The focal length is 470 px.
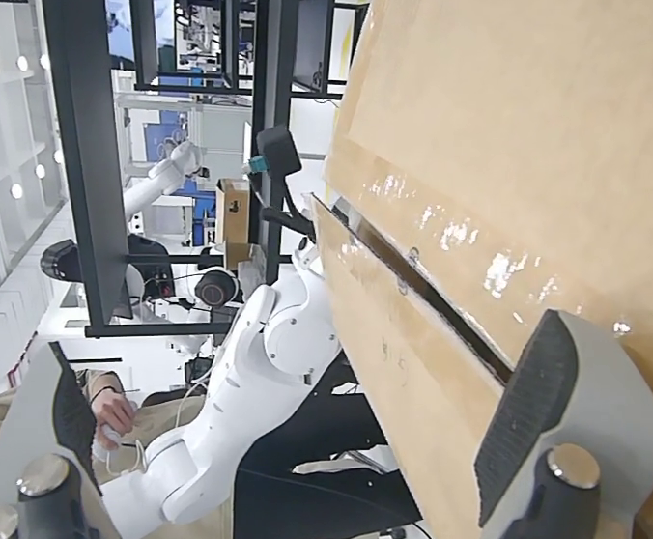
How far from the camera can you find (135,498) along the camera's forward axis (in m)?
0.60

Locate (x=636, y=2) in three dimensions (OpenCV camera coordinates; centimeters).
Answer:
(6.9, -5.9, 10.3)

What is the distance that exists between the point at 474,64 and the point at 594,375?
0.393 ft

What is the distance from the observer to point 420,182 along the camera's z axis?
0.19 m

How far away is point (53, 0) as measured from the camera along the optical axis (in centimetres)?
66.1

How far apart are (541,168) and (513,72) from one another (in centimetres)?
3.5

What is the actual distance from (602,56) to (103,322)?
0.88 meters

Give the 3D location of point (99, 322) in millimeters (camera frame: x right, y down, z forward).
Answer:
(-413, 104, 838)

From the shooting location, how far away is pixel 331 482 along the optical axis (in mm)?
949

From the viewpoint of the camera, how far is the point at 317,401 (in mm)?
1029

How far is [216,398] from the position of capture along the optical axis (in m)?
0.53

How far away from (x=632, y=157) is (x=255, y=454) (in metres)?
0.96

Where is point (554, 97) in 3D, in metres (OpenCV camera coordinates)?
(0.060, -0.045, 0.125)

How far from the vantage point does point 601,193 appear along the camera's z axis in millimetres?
107

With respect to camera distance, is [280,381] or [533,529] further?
[280,381]

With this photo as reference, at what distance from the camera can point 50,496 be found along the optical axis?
72 mm

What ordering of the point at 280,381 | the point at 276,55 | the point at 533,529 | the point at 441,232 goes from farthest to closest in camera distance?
the point at 276,55, the point at 280,381, the point at 441,232, the point at 533,529

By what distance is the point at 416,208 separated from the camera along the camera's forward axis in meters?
0.19

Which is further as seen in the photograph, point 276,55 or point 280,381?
point 276,55

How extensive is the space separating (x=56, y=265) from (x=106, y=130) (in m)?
0.93

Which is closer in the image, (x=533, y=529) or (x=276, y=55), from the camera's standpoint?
(x=533, y=529)

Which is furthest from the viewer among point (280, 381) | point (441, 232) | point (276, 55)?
point (276, 55)

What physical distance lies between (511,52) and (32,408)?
0.519ft
